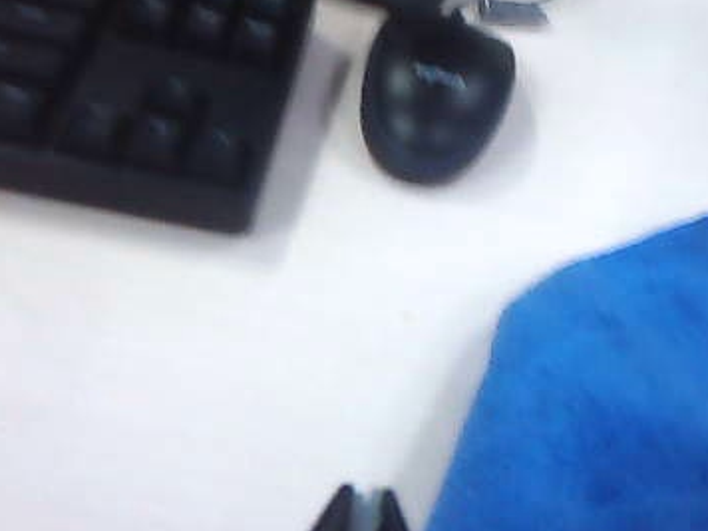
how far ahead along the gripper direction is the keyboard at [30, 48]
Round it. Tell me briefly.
21 cm along the approach axis.
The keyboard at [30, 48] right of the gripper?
no
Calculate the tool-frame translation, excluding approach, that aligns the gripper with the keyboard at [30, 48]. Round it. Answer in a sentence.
It's 13 cm to the left and 4 cm down.
